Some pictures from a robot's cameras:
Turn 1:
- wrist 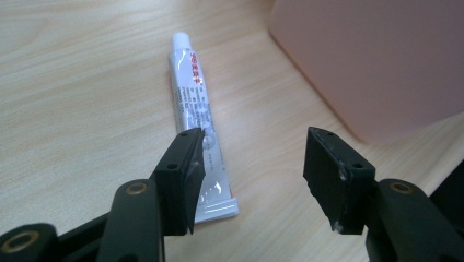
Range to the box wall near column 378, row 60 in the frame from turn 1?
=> about 14.5 cm
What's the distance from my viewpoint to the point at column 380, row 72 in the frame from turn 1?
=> about 14.7 cm
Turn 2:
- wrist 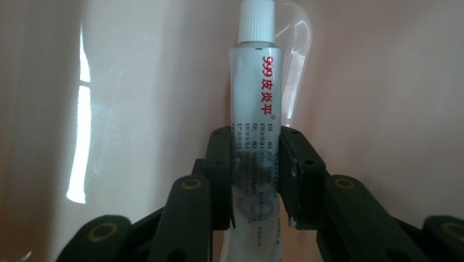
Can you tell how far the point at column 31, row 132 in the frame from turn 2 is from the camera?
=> about 11.1 cm
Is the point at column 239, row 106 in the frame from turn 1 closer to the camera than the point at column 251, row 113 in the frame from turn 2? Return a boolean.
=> false
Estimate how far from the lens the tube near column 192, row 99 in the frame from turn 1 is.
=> about 15.1 cm
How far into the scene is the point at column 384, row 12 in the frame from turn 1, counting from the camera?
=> about 13.1 cm
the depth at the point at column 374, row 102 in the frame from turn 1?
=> about 15.9 cm
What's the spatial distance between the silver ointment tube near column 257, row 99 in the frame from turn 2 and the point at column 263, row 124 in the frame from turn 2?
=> about 1.0 cm
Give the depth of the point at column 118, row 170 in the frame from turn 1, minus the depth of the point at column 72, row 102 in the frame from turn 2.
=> 2.5 cm
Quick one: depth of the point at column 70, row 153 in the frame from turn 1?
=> about 13.6 cm
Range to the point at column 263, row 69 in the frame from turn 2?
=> about 8.9 cm
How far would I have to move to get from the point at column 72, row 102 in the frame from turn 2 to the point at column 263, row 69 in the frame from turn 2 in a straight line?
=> about 9.4 cm
